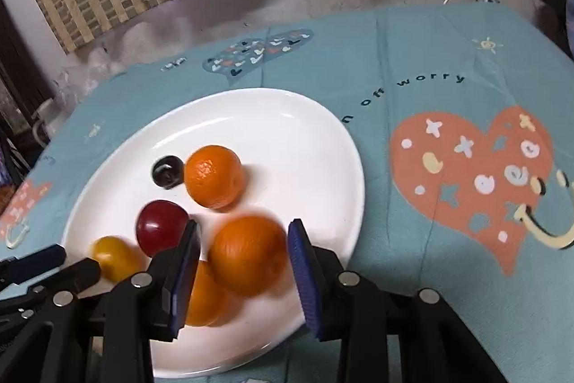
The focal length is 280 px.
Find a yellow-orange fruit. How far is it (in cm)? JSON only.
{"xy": [117, 257], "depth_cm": 17.1}
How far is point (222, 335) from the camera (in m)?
0.134
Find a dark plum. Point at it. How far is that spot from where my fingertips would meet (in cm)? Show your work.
Where the fingertips would meet: at (248, 234), depth ≈ 12.9 cm
Dark plum: at (168, 170), depth ≈ 23.7 cm
Forward = object depth - fingertip depth = 23.7 - 12.9 = 10.8 cm
Right of the fingertips ≈ -7.0 cm
Down from the fingertips ≈ -2.6 cm
Straight-line distance = sqrt(forward^2 + right^2 + down^2) = sqrt(10.8^2 + (-7.0)^2 + (-2.6)^2) = 13.1 cm
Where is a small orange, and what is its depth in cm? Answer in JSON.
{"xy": [205, 296], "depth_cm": 13.0}
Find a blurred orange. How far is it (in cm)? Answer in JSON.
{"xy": [248, 255], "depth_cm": 12.4}
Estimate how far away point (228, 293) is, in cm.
15.4
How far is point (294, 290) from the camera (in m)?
0.139
